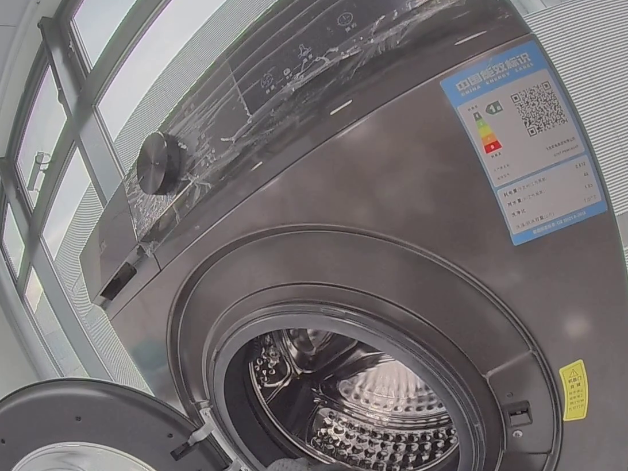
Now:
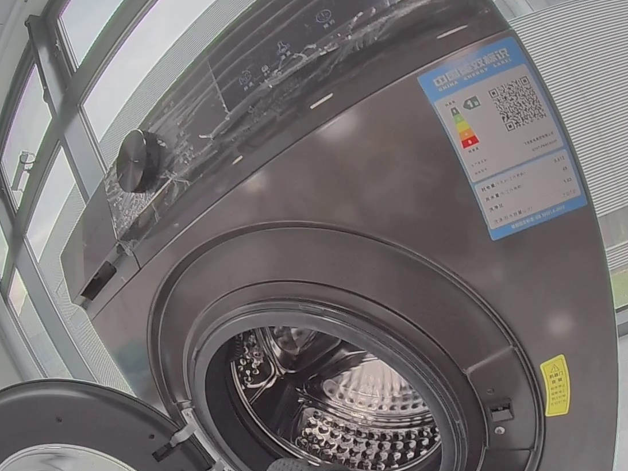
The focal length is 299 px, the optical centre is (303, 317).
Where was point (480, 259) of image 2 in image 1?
[498, 261]
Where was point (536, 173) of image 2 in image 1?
[558, 179]
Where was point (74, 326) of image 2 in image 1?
[90, 324]
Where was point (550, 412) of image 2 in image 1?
[568, 417]
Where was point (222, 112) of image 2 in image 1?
[243, 116]
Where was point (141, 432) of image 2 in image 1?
[159, 431]
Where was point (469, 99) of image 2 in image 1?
[492, 104]
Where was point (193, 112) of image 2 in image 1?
[214, 115]
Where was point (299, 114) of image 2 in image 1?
[320, 119]
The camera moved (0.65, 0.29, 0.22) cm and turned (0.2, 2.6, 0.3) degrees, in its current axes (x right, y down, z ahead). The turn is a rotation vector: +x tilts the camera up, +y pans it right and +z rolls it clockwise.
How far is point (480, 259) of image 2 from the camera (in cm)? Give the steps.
In image 1: (498, 261)
Lens distortion: too large to triangulate
Estimated depth ≈ 17.3 cm
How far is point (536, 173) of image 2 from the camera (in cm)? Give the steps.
In image 1: (558, 179)
Lens distortion: too large to triangulate
Estimated depth ≈ 13.7 cm
